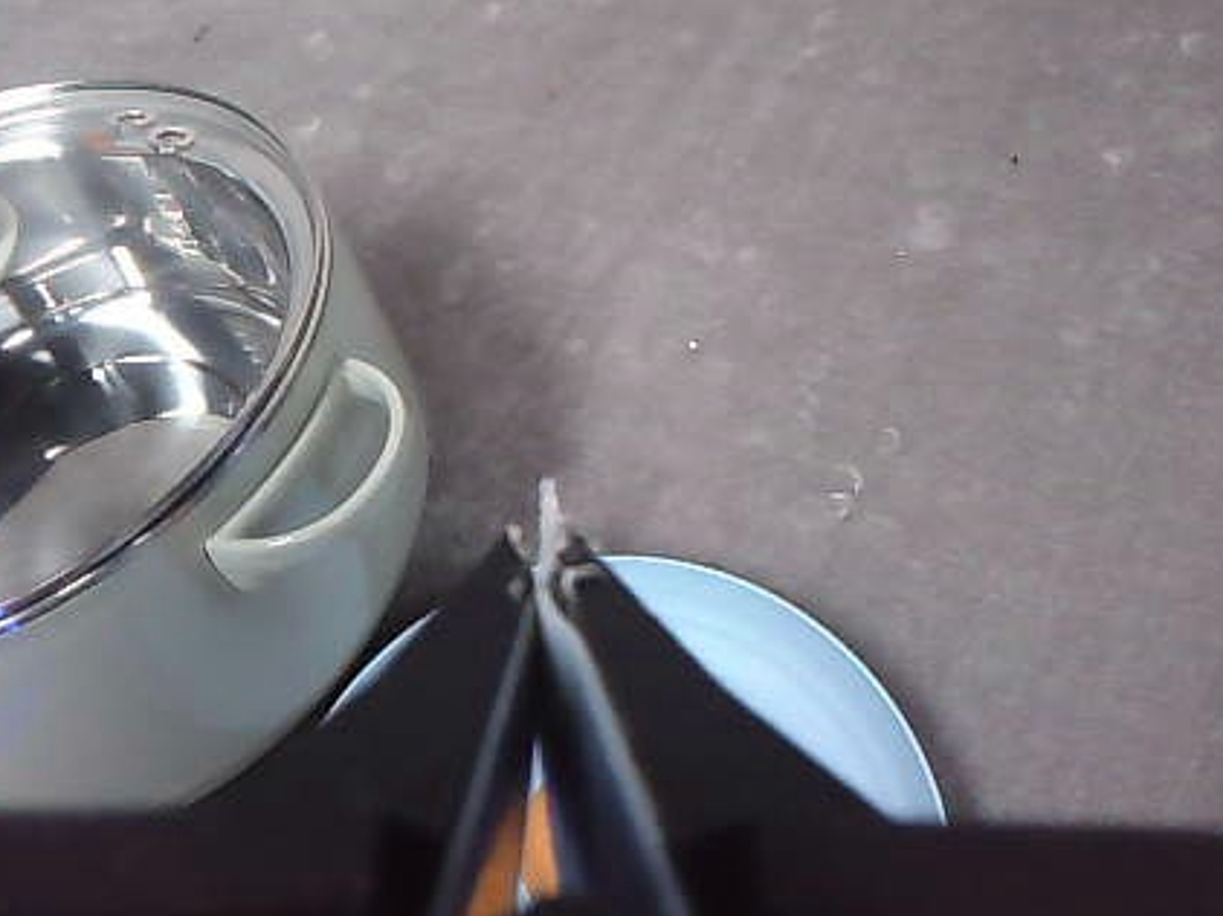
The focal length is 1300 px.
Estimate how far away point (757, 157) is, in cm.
59.0
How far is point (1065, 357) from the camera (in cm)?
48.4
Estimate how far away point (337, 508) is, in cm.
37.0
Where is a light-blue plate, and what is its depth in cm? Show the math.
Position in the image: (772, 656)
Edge pixels: (647, 558), (938, 788)
Size in the image = √((938 - 647)² + (788 - 558)²) = 371 px
True size ≈ 11.3 cm
Distance = focal length · true size / size in the image = 1300 · 11.3 / 371 = 39.6 cm
